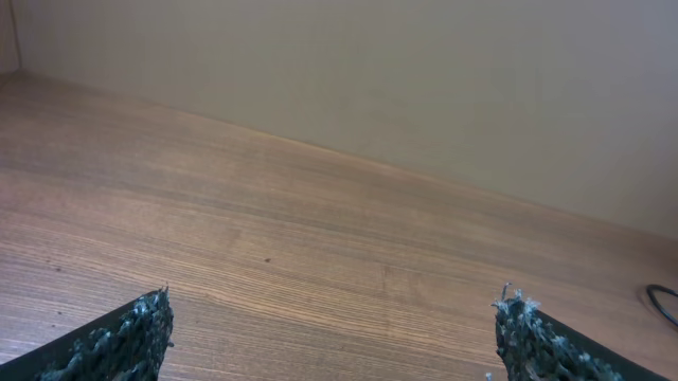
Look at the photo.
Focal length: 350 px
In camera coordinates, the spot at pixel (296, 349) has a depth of 27.1 centimeters.
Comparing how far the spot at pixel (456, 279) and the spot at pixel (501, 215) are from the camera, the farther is the spot at pixel (501, 215).
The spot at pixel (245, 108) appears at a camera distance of 60.1 centimeters.
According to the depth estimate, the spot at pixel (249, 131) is 59.9 centimeters from the camera.
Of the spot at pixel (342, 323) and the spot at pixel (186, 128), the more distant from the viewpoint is the spot at pixel (186, 128).
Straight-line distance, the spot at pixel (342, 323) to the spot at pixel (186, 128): 41.1 centimeters.
